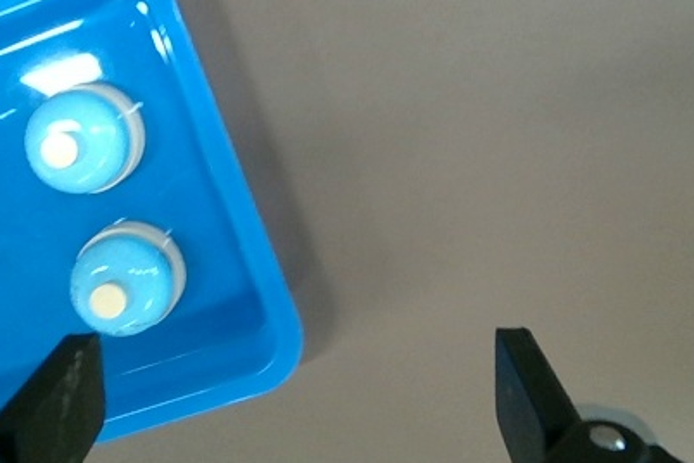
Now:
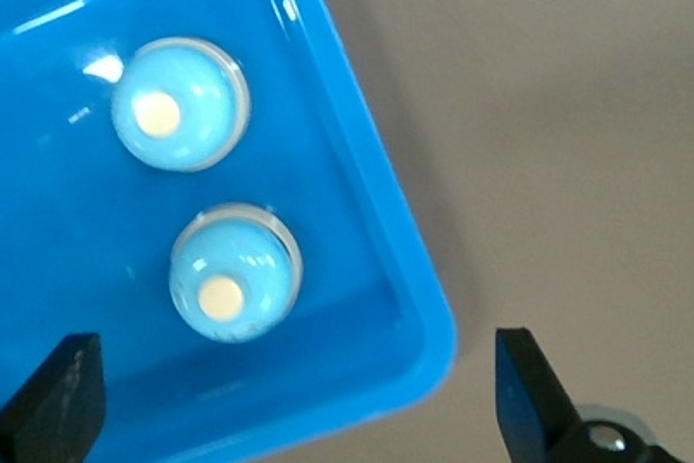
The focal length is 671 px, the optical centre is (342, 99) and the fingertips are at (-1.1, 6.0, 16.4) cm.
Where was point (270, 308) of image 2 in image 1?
[151, 310]
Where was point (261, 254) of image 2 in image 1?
[145, 266]
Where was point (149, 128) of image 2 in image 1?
[52, 161]
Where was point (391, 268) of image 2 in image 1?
[254, 281]
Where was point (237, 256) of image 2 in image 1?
[124, 267]
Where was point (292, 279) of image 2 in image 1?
[174, 285]
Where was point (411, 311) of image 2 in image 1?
[267, 318]
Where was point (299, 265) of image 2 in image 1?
[182, 273]
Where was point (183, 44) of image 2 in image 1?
[88, 89]
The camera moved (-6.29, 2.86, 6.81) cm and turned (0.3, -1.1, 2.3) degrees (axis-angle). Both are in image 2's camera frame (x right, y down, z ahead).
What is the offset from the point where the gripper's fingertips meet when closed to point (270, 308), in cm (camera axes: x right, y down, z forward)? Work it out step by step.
In image 1: (151, 310)
Lens distortion: small
Without the rotation = (151, 310) rotated by (-0.3, 1.1, -2.3) degrees = (173, 320)
Shift in x = 173 - 270 = -97 px
Pixels from centre = 173 - 342 = -169 px
Depth = (focal length * move right - pixels from centre * move ahead) / shift = (671 * (-6.29) - (-169) * 6.81) / (-97) = (-4220.59 - (-1150.89)) / (-97) = -3069.7 / (-97) = 31.6 cm
Right of the camera = (x - centre x) * depth / focal length = (270 - 342) * 31.6 / 671 = -3.4 cm
Down from the camera = (y - centre y) * depth / focal length = (308 - 99) * 31.6 / 671 = 9.8 cm
From the fingertips = (right, down, depth) - fingertips = (-3.4, 9.8, 31.6) - (-1.1, 6.0, 16.4) = (-2.3, 3.8, 15.2) cm
Between the fingers? no
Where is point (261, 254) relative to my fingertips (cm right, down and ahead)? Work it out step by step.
In image 1: (145, 266)
Lens distortion: small
Without the rotation = (145, 266) rotated by (-0.3, 1.1, -2.3) degrees = (166, 276)
Shift in x = 166 - 261 = -95 px
Pixels from centre = 166 - 342 = -176 px
Depth = (focal length * move right - pixels from centre * move ahead) / shift = (671 * (-6.29) - (-176) * 6.81) / (-95) = (-4220.59 - (-1198.56)) / (-95) = -3022.03 / (-95) = 31.8 cm
Right of the camera = (x - centre x) * depth / focal length = (261 - 342) * 31.8 / 671 = -3.8 cm
Down from the camera = (y - centre y) * depth / focal length = (254 - 99) * 31.8 / 671 = 7.3 cm
From the fingertips = (right, down, depth) - fingertips = (-3.8, 7.3, 31.8) - (-1.1, 6.0, 16.4) = (-2.7, 1.3, 15.4) cm
Between the fingers? no
